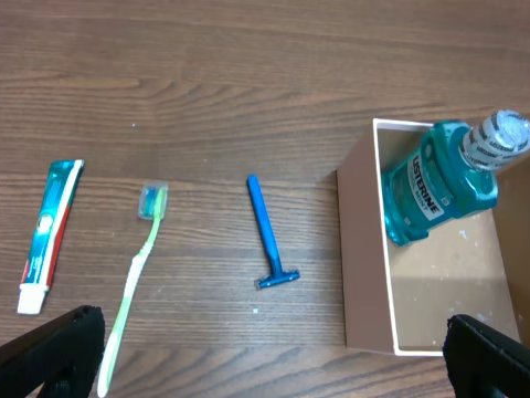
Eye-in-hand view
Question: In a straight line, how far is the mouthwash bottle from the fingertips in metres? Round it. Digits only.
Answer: 0.22

